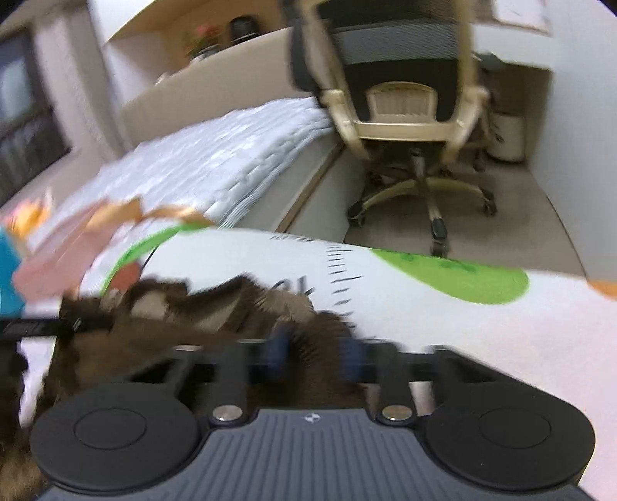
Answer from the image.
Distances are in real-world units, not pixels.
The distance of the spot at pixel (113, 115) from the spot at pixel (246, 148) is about 2225 mm.
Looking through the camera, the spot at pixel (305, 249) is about 235 mm away.
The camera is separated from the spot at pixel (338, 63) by 697 mm.
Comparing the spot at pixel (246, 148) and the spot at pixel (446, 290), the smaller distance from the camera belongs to the spot at pixel (446, 290).
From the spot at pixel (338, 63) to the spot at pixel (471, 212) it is 747 mm.
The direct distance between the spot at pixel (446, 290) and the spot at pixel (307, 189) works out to 597 mm.
